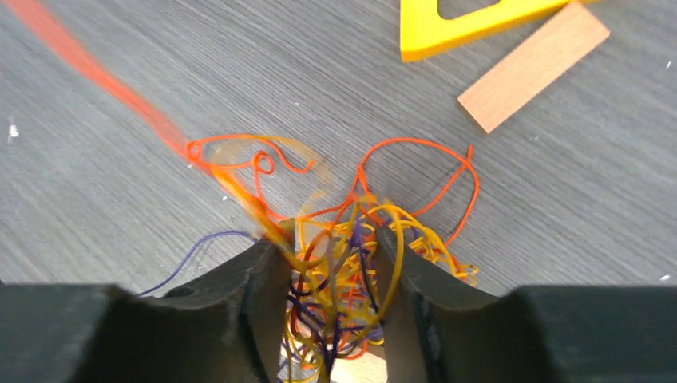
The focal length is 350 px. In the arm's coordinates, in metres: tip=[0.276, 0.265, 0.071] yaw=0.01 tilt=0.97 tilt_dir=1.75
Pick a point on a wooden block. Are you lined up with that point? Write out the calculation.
Wooden block: at (532, 65)
Going straight down, the gripper lands at: (358, 227)
Offset right in the image ~ 0.094 m
Offset up in the image ~ 0.085 m
Image right, in the arm's axes = (cos(yaw), sin(yaw)) = (cos(0.01), sin(0.01)) = (1.000, 0.010)
Image up, in the arm's axes = (-sin(yaw), cos(yaw)) = (-0.010, 1.000)
Move = offset right * image right + offset up * image up = 0.094 * (1.000, 0.010) + 0.085 * (-0.010, 1.000) = (0.093, 0.086) m
Target = tip + move = (0.276, 0.265) + (0.093, 0.086) = (0.369, 0.351) m
Distance to move = sqrt(0.093**2 + 0.086**2) = 0.127 m
Lined up (within 0.02 m)? 0.127 >= 0.02, so no
